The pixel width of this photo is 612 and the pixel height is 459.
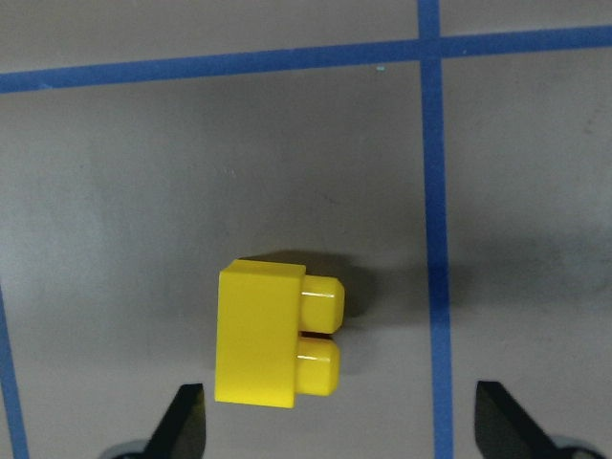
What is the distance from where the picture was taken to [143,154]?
22.6 cm

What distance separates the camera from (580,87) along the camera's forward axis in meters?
0.20

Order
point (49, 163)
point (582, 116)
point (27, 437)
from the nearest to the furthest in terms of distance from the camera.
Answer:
point (582, 116)
point (49, 163)
point (27, 437)

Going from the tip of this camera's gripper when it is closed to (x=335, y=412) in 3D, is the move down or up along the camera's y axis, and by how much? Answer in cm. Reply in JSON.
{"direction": "down", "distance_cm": 3.9}

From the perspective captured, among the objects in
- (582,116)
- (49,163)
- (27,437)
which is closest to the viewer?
(582,116)

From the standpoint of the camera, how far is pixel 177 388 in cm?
24.1

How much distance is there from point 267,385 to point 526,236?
0.14m

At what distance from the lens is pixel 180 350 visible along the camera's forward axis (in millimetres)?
238

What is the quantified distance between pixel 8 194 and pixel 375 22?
0.21 meters

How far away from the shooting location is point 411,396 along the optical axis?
23.0 cm

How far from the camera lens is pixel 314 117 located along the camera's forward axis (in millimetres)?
216

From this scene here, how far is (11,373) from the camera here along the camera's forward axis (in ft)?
0.81

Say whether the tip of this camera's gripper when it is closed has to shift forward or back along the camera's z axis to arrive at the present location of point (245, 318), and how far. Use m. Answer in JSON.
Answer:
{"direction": "forward", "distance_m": 0.040}

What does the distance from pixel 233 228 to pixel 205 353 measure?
2.75 inches

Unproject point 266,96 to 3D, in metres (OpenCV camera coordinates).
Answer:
(-0.021, -0.066, 0.217)

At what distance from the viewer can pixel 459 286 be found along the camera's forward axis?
22.0 cm

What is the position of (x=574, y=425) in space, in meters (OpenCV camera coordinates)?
(0.134, 0.098, 0.223)

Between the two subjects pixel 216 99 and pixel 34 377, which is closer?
pixel 216 99

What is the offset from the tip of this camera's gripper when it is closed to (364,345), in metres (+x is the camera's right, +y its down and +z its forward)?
(0.017, 0.002, 0.069)

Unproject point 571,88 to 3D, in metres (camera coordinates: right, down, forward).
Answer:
(0.122, -0.066, 0.205)

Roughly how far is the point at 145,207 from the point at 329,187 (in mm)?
96

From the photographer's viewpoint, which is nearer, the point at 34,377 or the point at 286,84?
the point at 286,84

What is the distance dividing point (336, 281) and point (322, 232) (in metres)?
0.03

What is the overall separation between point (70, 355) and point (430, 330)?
19.5cm

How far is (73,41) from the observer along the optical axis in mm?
221

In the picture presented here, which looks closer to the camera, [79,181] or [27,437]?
[79,181]

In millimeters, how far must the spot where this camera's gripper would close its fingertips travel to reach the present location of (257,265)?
79
